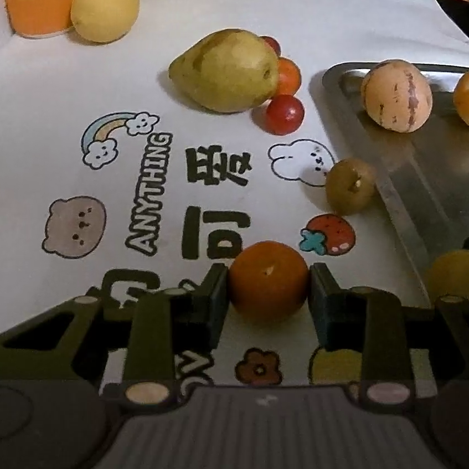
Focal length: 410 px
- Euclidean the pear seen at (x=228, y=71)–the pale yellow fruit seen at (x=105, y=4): 14 cm
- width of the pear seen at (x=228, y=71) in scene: 6 cm
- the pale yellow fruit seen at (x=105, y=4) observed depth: 29 cm
